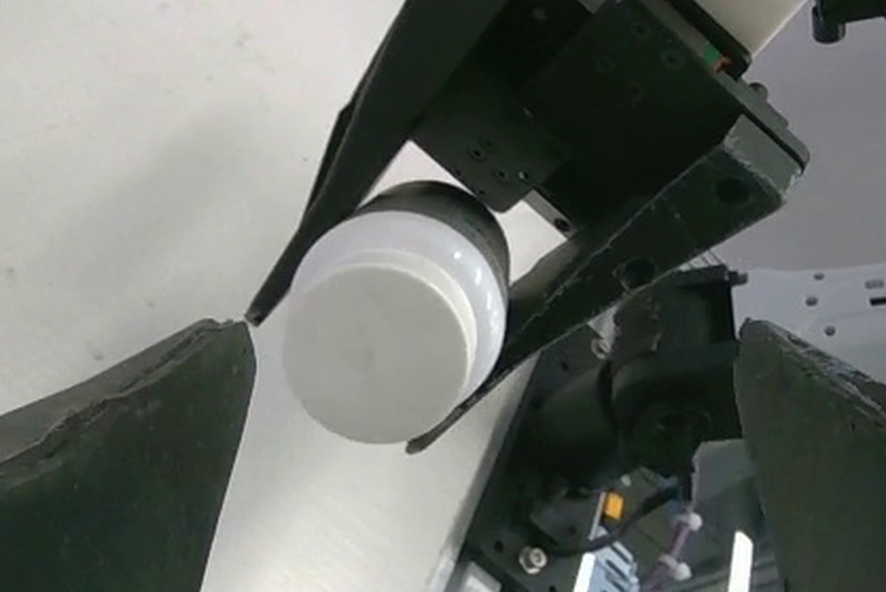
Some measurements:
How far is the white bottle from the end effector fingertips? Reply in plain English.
Around 0.025 metres, I'd say.
